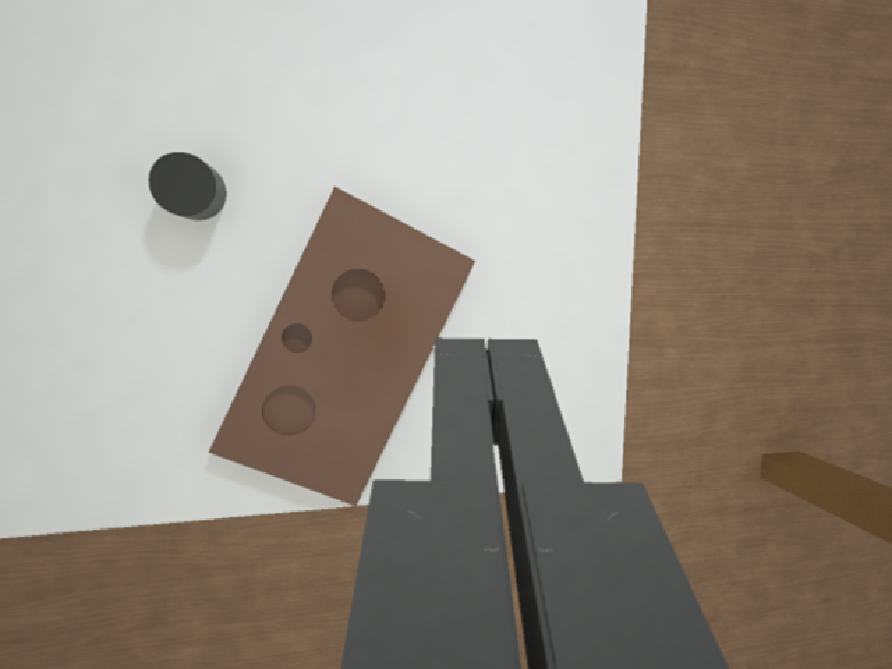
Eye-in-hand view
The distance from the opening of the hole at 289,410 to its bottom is 0.4 centimeters.
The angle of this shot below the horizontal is 77°.
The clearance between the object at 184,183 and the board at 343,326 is 5.2 centimeters.
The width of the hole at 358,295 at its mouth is 3.2 centimeters.
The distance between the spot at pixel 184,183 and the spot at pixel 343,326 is 11.4 centimeters.
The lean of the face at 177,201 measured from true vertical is 90°.
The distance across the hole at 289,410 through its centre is 3.2 centimeters.
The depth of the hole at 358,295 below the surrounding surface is 0.8 centimeters.
